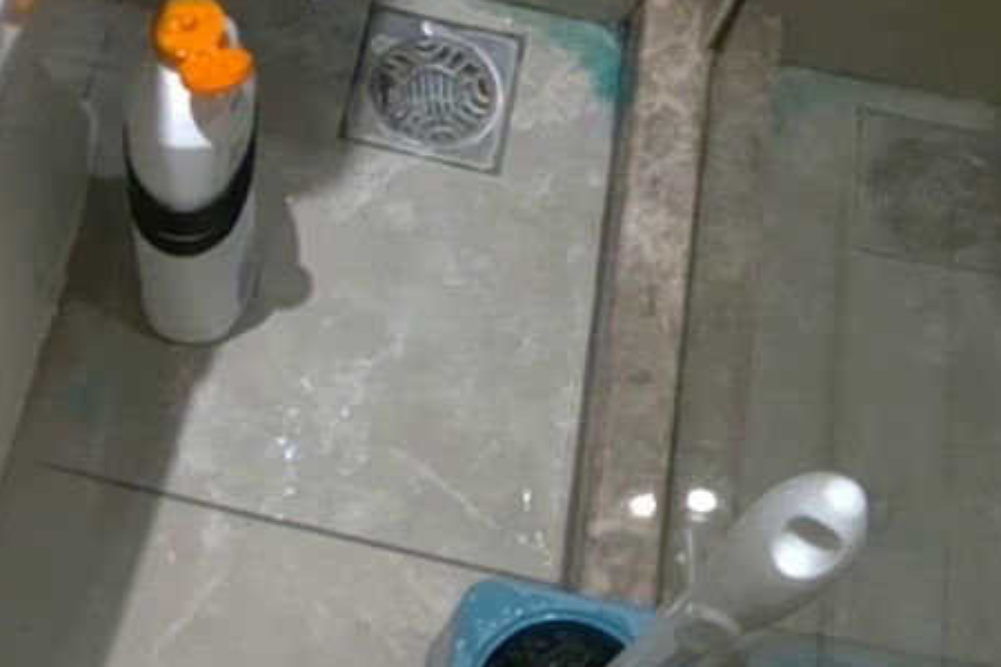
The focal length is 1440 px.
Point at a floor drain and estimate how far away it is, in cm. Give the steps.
Location: (434, 85)
Endpoints: (353, 73), (510, 105)
Size in pixels = sqrt((510 - 353)^2 + (105 - 73)^2) = 160 px
Actual size: about 9.9 cm
Distance from the camera = focal length * actual size / size in pixels = 1440 * 9.9 / 160 = 89.1 cm
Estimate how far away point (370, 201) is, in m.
0.848
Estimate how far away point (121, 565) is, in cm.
73.7
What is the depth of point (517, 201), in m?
0.859
